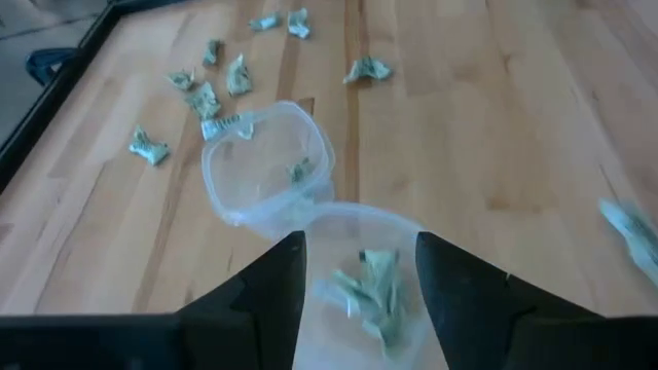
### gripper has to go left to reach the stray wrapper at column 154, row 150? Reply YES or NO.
YES

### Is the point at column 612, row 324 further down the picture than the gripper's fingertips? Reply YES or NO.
YES

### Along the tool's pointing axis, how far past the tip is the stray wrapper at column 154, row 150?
22.5cm

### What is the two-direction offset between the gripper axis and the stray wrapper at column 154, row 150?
left 18.7cm and down 2.2cm

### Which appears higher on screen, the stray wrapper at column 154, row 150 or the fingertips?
the stray wrapper at column 154, row 150

